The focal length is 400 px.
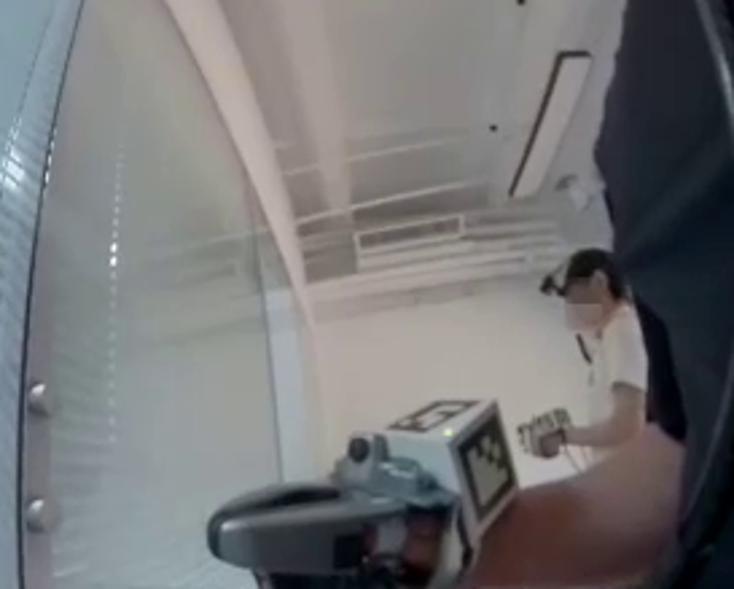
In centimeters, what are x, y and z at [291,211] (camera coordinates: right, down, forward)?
(-57.6, -68.6, 337.6)

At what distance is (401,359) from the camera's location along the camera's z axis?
3.659m

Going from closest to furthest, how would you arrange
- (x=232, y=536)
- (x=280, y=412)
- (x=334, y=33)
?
(x=232, y=536)
(x=280, y=412)
(x=334, y=33)

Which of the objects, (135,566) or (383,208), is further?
(383,208)

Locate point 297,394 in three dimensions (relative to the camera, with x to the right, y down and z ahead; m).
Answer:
(-0.298, 0.444, 1.811)

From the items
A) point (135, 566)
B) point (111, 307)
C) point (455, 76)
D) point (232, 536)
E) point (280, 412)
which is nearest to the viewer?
point (232, 536)

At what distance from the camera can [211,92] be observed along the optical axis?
129.1 centimetres

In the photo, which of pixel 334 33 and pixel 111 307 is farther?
pixel 334 33

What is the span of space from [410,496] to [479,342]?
3751 millimetres

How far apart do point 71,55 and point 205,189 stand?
548 millimetres

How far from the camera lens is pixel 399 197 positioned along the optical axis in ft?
12.009

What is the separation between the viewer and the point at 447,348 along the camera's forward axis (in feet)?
12.347

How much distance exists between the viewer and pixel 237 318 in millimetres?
1006

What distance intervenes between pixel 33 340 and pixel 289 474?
3.848 feet

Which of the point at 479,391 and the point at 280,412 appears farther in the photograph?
the point at 479,391

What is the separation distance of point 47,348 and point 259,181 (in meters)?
1.744

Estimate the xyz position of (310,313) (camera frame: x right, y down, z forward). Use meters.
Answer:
(-0.444, 0.146, 3.365)

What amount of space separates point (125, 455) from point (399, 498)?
308mm

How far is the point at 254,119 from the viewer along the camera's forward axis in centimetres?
227.1

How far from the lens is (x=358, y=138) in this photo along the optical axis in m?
3.117

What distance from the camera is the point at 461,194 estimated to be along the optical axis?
384.2cm

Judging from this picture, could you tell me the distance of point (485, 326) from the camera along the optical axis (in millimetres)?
3916

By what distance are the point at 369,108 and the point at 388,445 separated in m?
3.006
